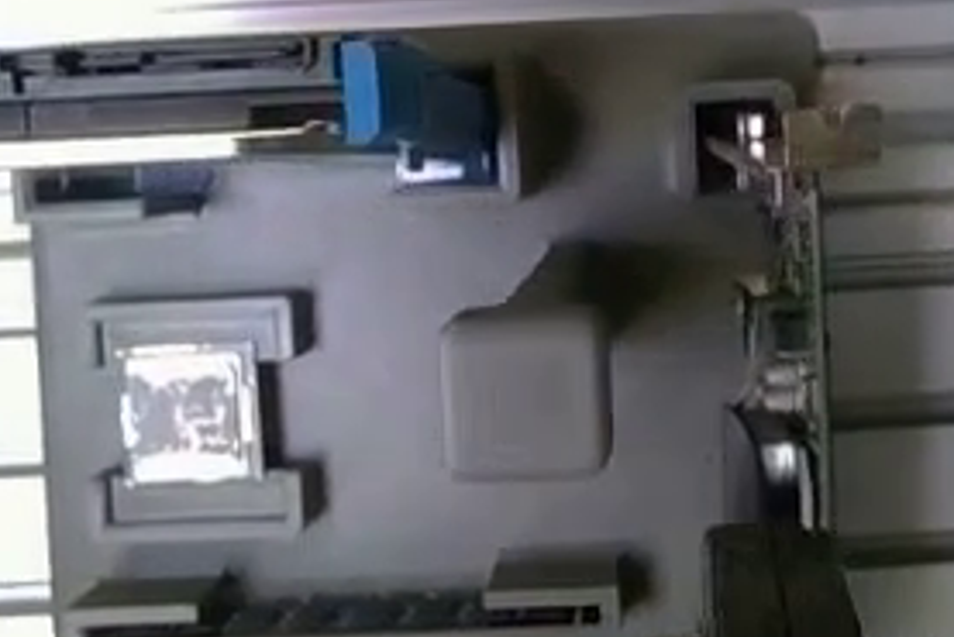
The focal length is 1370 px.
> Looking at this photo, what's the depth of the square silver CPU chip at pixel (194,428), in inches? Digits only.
14.2
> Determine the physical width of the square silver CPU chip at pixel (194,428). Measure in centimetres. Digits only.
3.7
